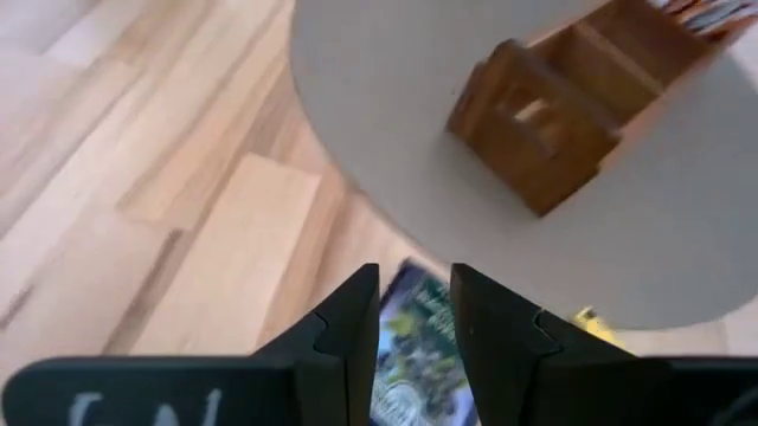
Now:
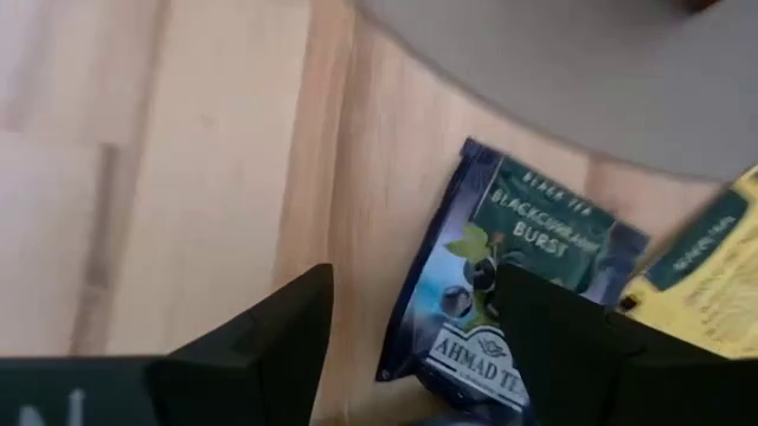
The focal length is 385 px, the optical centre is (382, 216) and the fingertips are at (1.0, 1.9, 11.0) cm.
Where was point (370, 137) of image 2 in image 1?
[344, 252]
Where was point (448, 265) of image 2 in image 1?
[383, 335]
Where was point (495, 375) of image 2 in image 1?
[404, 420]
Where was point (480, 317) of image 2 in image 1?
[400, 373]
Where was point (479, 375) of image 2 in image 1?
[392, 420]
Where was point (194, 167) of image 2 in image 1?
[228, 250]
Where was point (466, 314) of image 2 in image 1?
[390, 370]
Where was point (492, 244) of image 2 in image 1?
[415, 325]
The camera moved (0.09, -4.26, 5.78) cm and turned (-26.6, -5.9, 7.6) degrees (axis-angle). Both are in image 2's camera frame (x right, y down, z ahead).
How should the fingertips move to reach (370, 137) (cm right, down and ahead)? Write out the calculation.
In image 1: (344, 252)
Lens distortion: small
Without the rotation = (344, 252) rotated by (26.6, 5.9, -7.6) degrees = (376, 69)
Shift in y = 69 - 137 = -68 px
Pixels from centre = 69 - 216 = -147 px
Depth = (focal length * move down - pixels from centre * move ahead) / shift = (385 * (-4.26) - (-147) * 5.78) / (-68) = (-1640.1 - (-849.66)) / (-68) = -790.44 / (-68) = 11.6 cm
Right of the camera = (x - centre x) * depth / focal length = (370 - 382) * 11.6 / 385 = -0.4 cm
Down from the camera = (y - centre y) * depth / focal length = (137 - 216) * 11.6 / 385 = -2.4 cm
From the fingertips = (right, down, depth) - fingertips = (-0.4, -2.4, 11.6) - (1.0, 1.9, 11.0) = (-1.4, -4.3, 0.6) cm
Between the fingers? no
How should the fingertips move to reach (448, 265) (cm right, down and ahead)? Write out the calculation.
In image 1: (383, 335)
Lens distortion: small
Without the rotation = (383, 335) rotated by (26.6, 5.9, -7.6) degrees = (426, 149)
Shift in y = 149 - 265 = -116 px
Pixels from centre = 149 - 216 = -67 px
Depth = (focal length * move down - pixels from centre * move ahead) / shift = (385 * (-4.26) - (-67) * 5.78) / (-116) = (-1640.1 - (-387.26)) / (-116) = -1252.84 / (-116) = 10.8 cm
Right of the camera = (x - centre x) * depth / focal length = (448 - 382) * 10.8 / 385 = 1.9 cm
Down from the camera = (y - centre y) * depth / focal length = (265 - 216) * 10.8 / 385 = 1.4 cm
From the fingertips = (right, down, depth) - fingertips = (1.9, 1.4, 10.8) - (1.0, 1.9, 11.0) = (0.9, -0.5, -0.2) cm
Between the fingers? yes
